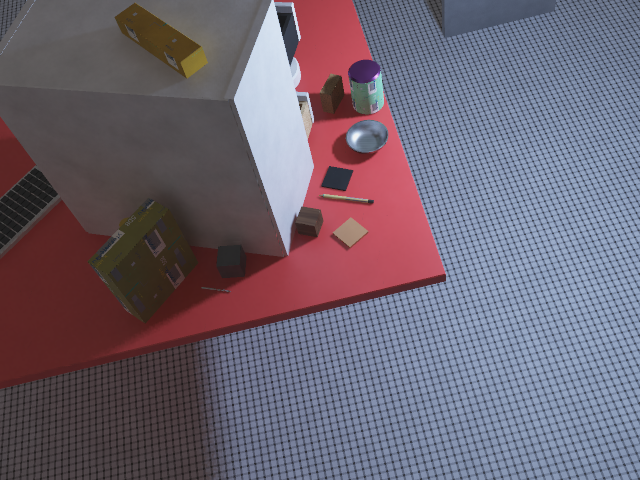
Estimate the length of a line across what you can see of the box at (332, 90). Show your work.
True span ~ 9.0 cm
Endpoints: (323, 111), (340, 76)
Apparent span = sqrt((340 - 323)**2 + (111 - 76)**2) = 39 px
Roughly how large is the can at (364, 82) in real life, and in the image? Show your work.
True span ~ 12.3 cm
Endpoints: (362, 60), (369, 113)
Apparent span = sqrt((369 - 362)**2 + (113 - 60)**2) = 53 px
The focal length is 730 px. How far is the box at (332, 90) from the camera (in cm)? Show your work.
Distance from the camera = focal length * true span / apparent span = 730 * 9.0 / 39 = 168.5 cm
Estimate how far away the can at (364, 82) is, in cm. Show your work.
Distance from the camera = focal length * true span / apparent span = 730 * 12.3 / 53 = 169.4 cm
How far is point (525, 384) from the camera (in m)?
2.05
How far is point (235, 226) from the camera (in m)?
1.46
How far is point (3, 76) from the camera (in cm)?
124.6
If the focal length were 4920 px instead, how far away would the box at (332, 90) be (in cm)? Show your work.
Distance from the camera = focal length * true span / apparent span = 4920 * 9.0 / 39 = 1135.4 cm
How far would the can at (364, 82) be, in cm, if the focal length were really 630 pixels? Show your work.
Distance from the camera = focal length * true span / apparent span = 630 * 12.3 / 53 = 146.2 cm
